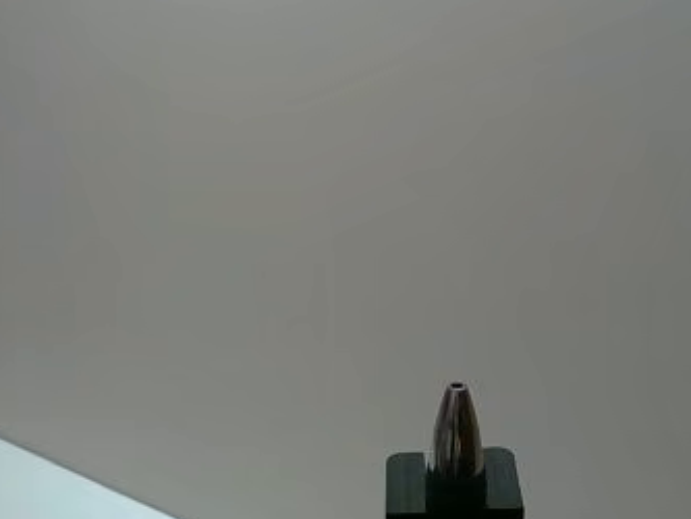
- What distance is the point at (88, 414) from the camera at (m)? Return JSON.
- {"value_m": 0.728}
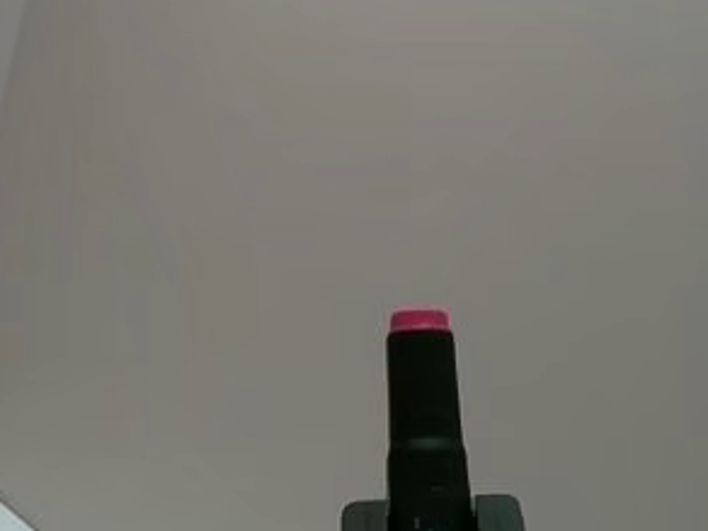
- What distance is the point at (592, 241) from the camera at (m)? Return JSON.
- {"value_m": 0.434}
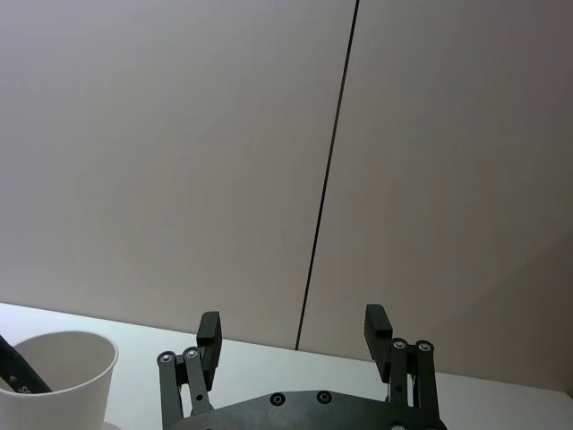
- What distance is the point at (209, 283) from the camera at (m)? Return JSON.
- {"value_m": 0.536}
